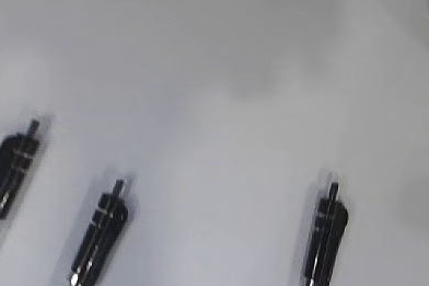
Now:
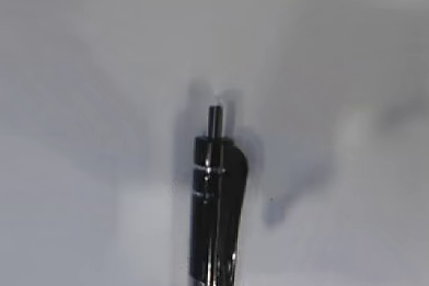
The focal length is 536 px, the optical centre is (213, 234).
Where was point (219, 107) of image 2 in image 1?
[337, 184]
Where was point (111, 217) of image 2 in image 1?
[263, 236]
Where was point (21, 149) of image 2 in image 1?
[222, 191]
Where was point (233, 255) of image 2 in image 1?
[332, 268]
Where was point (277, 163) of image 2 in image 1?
[362, 218]
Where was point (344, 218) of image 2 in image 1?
[396, 255]
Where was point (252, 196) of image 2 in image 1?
[345, 235]
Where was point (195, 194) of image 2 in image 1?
[316, 228]
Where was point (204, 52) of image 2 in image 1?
[331, 152]
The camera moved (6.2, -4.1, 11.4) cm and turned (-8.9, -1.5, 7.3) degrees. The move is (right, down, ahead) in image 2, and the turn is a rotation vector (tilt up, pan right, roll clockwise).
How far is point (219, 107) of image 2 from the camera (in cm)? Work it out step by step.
Match in image 1: (337, 184)
Lens distortion: small
Corrected for the turn = (337, 184) rotated by (8.9, 1.5, -7.3) degrees = (343, 81)
Shift in x = 343 - 219 = 124 px
Pixels from centre = 343 - 213 = 130 px
Depth = (focal length * move right - pixels from centre * move ahead) / shift = (536 * 6.2 - 130 * 11.4) / 124 = (3323.2 - 1482) / 124 = 1841.2 / 124 = 14.8 cm
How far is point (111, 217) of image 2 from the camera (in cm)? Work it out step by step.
Match in image 1: (263, 236)
Lens distortion: small
Corrected for the turn = (263, 236) rotated by (8.9, 1.5, -7.3) degrees = (272, 145)
Shift in x = 272 - 111 = 161 px
Pixels from centre = 272 - 213 = 59 px
Depth = (focal length * move right - pixels from centre * move ahead) / shift = (536 * 6.2 - 59 * 11.4) / 161 = (3323.2 - 672.6) / 161 = 2650.6 / 161 = 16.5 cm
